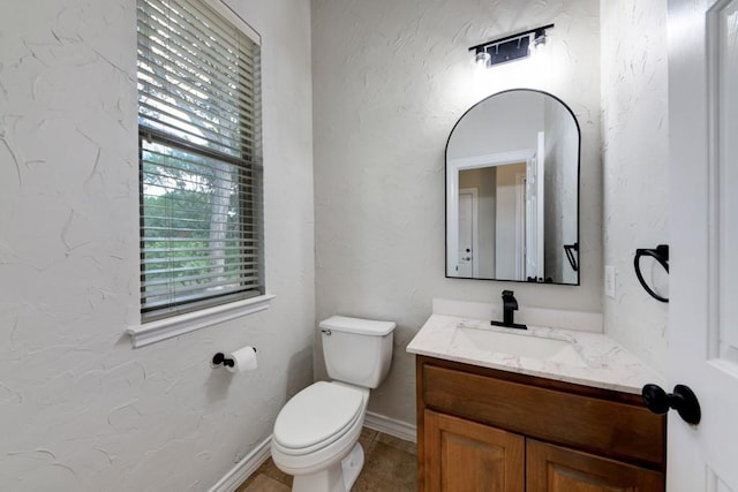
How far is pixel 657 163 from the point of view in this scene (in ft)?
2.75

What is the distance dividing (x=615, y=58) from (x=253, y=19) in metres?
1.68

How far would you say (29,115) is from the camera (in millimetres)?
758

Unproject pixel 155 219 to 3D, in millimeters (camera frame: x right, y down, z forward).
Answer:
(-837, -104, 1079)

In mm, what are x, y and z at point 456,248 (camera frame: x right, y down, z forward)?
(473, 13, 1499)

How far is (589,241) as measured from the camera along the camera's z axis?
124 centimetres

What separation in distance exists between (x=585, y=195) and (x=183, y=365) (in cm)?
188

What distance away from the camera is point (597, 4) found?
1214 millimetres

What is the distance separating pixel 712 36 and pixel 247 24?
1.72 meters

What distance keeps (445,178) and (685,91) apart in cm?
99

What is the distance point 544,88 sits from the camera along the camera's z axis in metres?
1.31

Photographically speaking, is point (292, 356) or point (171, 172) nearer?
point (171, 172)

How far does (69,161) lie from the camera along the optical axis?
831 mm

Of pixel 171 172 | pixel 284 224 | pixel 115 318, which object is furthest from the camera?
pixel 284 224

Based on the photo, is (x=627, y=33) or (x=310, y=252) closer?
(x=627, y=33)

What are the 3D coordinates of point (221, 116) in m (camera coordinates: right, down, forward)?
(-0.71, -0.62, 1.33)

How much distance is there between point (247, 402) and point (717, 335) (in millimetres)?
1678

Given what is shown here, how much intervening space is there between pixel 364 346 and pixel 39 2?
170 cm

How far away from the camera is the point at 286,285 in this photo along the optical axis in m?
1.67

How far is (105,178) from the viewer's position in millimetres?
909

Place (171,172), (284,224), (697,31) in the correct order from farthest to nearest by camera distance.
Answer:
(284,224)
(171,172)
(697,31)

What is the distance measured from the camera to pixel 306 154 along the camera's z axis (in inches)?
72.0

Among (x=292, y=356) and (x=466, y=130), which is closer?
(x=466, y=130)
